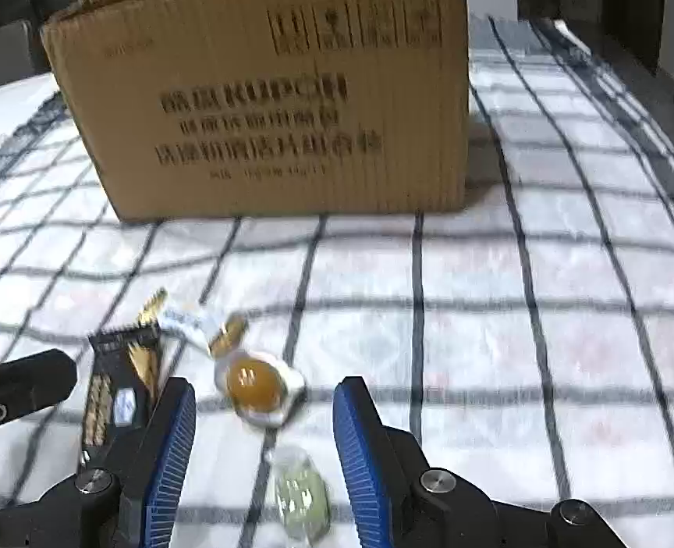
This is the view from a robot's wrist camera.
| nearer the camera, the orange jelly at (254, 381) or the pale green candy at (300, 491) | the pale green candy |
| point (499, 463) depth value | 18 cm |
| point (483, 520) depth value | 7 cm |
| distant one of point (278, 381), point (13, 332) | point (13, 332) |
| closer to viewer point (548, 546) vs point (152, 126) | point (548, 546) |
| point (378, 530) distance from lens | 8 cm |
